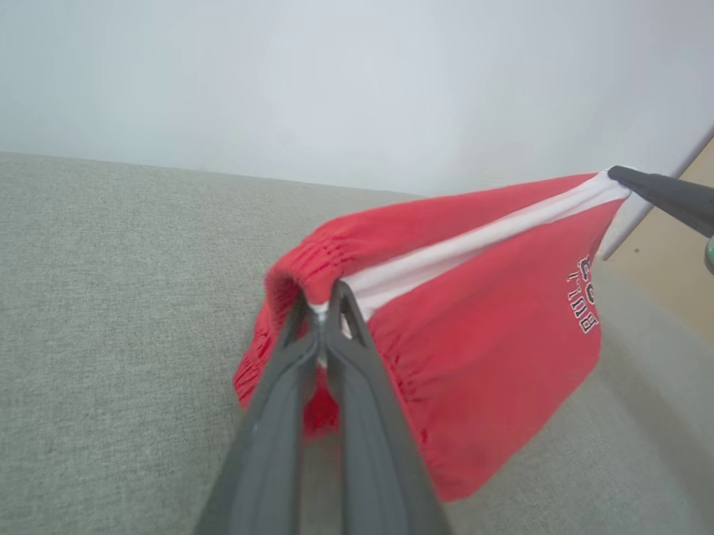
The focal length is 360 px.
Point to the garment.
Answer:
[481, 313]

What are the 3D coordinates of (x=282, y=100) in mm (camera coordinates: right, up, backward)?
(-110, 246, -533)

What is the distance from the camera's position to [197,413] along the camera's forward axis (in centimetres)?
16.4

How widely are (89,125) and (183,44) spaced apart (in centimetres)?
15.9

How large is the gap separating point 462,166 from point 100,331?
739 mm

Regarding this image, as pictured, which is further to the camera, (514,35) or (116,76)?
(514,35)

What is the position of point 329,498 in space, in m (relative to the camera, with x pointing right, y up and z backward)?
(-0.012, -0.108, -0.162)

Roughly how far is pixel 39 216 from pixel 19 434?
0.162 m

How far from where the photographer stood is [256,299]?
0.238 meters

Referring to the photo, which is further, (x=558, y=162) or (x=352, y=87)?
(x=558, y=162)

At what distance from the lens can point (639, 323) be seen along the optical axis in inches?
18.81

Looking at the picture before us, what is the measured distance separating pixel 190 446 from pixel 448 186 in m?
0.743

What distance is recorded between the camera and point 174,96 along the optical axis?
1.512 ft

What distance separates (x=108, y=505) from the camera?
124mm

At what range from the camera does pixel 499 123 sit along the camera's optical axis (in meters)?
0.756

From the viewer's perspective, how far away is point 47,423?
13.4 cm

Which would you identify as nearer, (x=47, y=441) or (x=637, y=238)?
(x=47, y=441)

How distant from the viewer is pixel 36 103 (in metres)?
0.392
